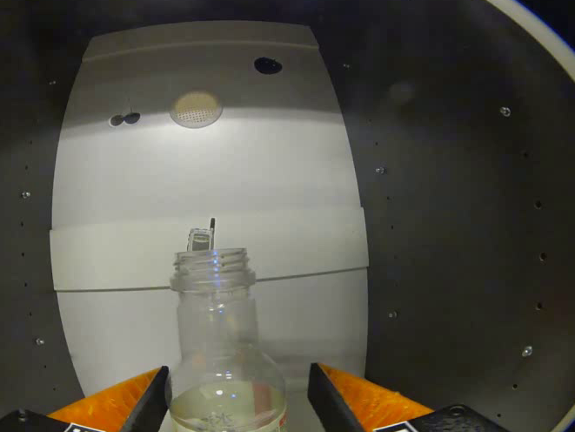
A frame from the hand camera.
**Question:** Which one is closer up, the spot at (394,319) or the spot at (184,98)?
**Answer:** The spot at (394,319)

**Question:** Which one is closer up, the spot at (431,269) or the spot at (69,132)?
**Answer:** The spot at (431,269)

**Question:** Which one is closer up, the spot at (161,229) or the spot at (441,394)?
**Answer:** The spot at (441,394)

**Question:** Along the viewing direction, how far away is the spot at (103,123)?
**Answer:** 246 millimeters

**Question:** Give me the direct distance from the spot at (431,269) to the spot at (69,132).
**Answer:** 392 millimeters

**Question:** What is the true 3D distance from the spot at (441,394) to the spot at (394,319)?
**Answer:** 98 millimeters

